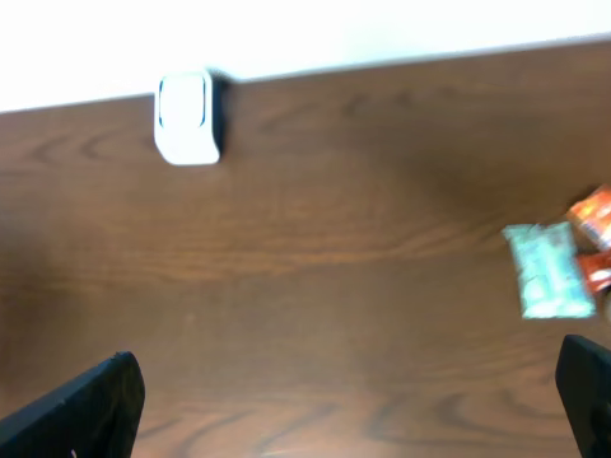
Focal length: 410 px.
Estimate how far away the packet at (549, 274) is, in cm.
56.1
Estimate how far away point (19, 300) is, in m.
0.600
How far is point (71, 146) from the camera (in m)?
0.698
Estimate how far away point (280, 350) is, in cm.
54.5
